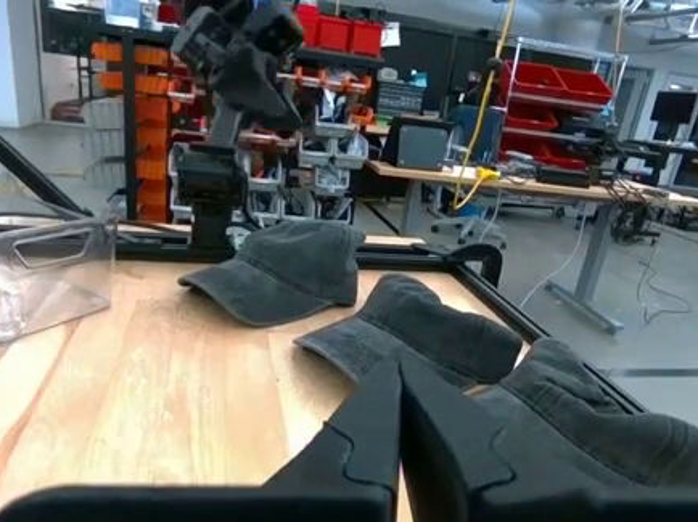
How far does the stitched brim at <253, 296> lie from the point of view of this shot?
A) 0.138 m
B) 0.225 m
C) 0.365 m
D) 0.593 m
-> D
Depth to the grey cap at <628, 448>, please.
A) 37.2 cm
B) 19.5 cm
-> A
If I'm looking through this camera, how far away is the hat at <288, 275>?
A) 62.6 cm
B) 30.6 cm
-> A
